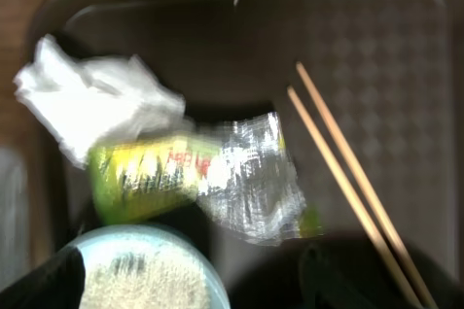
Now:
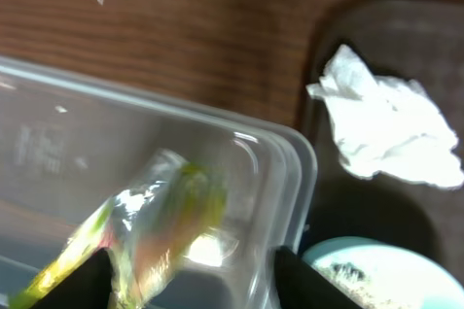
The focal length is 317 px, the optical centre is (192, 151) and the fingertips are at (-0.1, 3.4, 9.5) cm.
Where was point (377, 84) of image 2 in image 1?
[80, 69]
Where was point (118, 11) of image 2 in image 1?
out of view
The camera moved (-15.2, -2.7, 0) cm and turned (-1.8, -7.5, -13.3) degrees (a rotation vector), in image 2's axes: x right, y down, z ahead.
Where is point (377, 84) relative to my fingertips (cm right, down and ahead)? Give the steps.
Match in image 1: (80, 69)
Lens distortion: small
Without the rotation = (80, 69) rotated by (1.8, 7.5, 13.3) degrees = (146, 43)
Disparity in x = 146 − 377 = -231 px
Pixels from centre = 146 − 192 = -46 px
Depth = (focal length × move right − pixels from centre × move ahead) / disparity = (317 × (-15.2) − (-46) × 0) / (-231) = (-4818.4 − 0) / (-231) = -4818.4 / (-231) = 20.9 cm
Right of the camera = (x − centre x) × depth / focal length = (377 − 192) × 20.9 / 317 = 12.2 cm
Down from the camera = (y − centre y) × depth / focal length = (84 − 151) × 20.9 / 317 = -4.4 cm
Offset = (right, down, depth) − fingertips = (12.2, -4.4, 20.9) − (-0.1, 3.4, 9.5) = (12.3, -7.8, 11.4) cm
Between the fingers? no
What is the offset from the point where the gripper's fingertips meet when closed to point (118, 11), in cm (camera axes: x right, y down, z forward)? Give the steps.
Match in image 1: out of view, so can't triangulate
Depth by eye ≈ 25.3 cm
Right of the camera ≈ -6.0 cm
Down from the camera ≈ -11.3 cm
Offset = (right, down, depth) − fingertips = (-6.0, -11.3, 25.3) − (-0.1, 3.4, 9.5) = (-5.9, -14.7, 15.8) cm
Between the fingers? no
